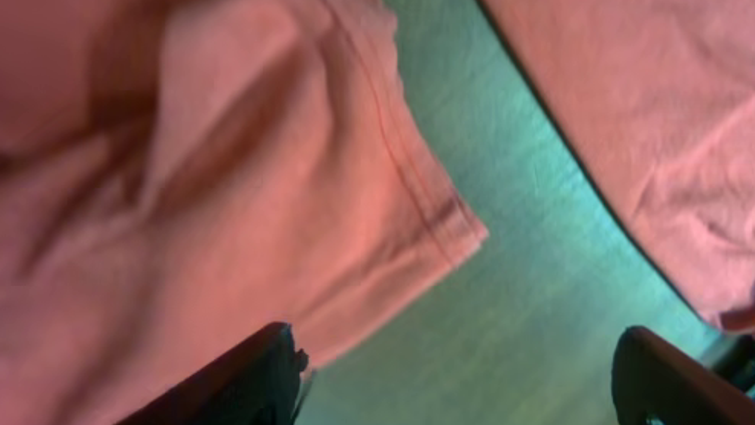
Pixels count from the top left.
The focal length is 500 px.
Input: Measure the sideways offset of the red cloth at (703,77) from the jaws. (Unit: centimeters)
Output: right: 11.7 centimeters
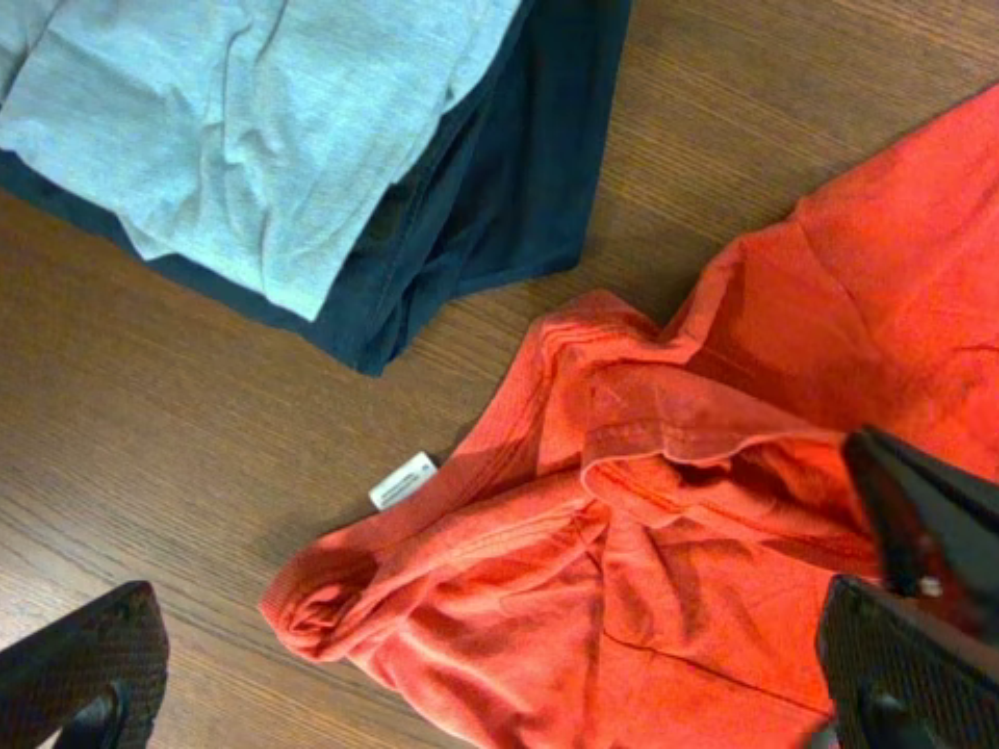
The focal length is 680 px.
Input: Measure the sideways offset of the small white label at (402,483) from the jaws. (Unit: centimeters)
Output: left: 4.5 centimeters
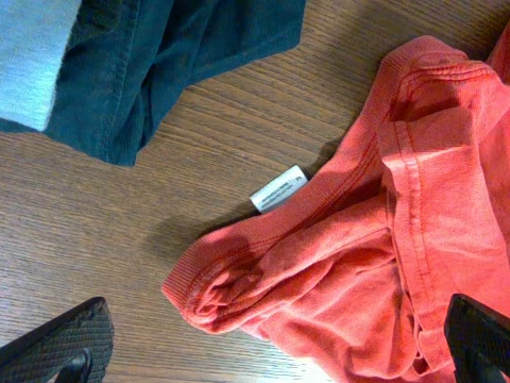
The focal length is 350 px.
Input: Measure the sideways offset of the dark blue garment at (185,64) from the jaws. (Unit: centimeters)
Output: left: 4.1 centimeters
